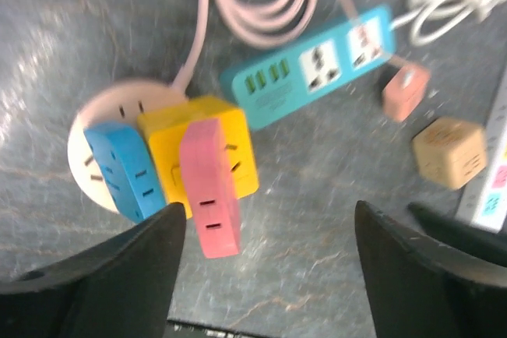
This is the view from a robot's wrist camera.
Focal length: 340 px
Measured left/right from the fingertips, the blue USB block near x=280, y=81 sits 9 millimetres to the right.
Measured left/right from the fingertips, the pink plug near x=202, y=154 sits 29 millimetres to the left.
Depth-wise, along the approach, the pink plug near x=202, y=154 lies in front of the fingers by 19 millimetres.
